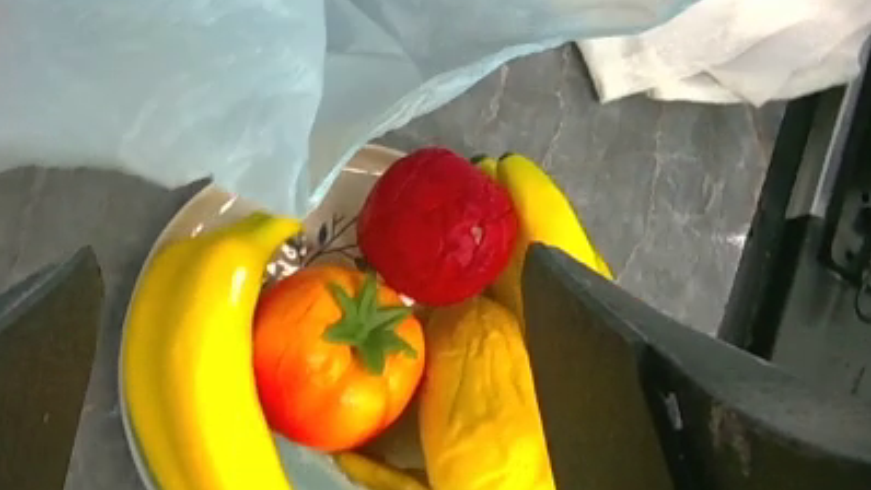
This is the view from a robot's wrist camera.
Q: Of the red fruit near (440, 224) or the yellow fruit near (191, 397), which one would someone be wrong to call the one on the left in this photo?
A: The red fruit
Q: A point one quarter of the way from the yellow fruit near (191, 397) toward the red fruit near (440, 224) lies on which side of the yellow fruit near (191, 397), left or right?
A: Right
